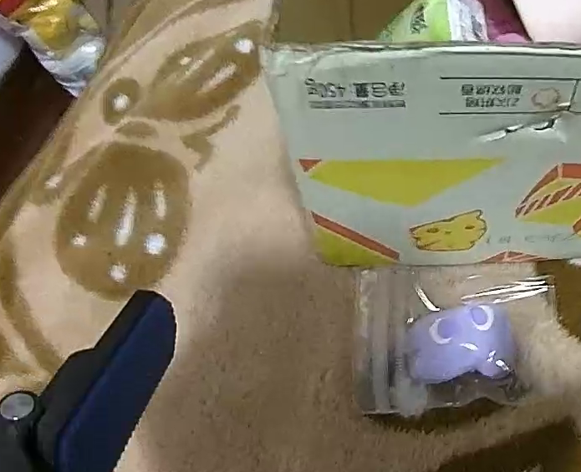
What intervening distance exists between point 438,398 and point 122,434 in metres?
0.125

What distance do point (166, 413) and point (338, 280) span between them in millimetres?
94

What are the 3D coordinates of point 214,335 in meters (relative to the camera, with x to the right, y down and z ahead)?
(-0.033, 0.043, 0.220)

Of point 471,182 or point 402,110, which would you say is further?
point 471,182

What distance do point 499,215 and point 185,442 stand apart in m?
0.151

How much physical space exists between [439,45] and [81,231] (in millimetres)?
226

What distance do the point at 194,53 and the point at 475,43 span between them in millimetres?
256

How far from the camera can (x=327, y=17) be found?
0.201 metres

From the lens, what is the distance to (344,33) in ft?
0.809

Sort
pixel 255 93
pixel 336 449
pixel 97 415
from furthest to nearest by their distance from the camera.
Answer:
pixel 255 93 > pixel 336 449 > pixel 97 415

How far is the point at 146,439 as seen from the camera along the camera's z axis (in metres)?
0.205

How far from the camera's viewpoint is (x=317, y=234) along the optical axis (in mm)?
190

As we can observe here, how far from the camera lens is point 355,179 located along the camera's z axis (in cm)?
15.7

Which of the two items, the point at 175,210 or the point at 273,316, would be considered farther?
the point at 175,210

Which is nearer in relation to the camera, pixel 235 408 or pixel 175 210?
pixel 235 408

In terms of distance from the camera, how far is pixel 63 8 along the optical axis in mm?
834

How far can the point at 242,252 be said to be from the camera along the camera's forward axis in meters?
0.236

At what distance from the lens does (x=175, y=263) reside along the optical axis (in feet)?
0.809

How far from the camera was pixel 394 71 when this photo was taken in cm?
11.6

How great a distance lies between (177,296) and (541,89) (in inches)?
7.10

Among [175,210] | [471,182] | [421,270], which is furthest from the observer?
[175,210]

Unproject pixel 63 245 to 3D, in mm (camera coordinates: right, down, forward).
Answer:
(-127, 9, 270)

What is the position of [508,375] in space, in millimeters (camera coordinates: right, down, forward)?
(78, 54, 175)
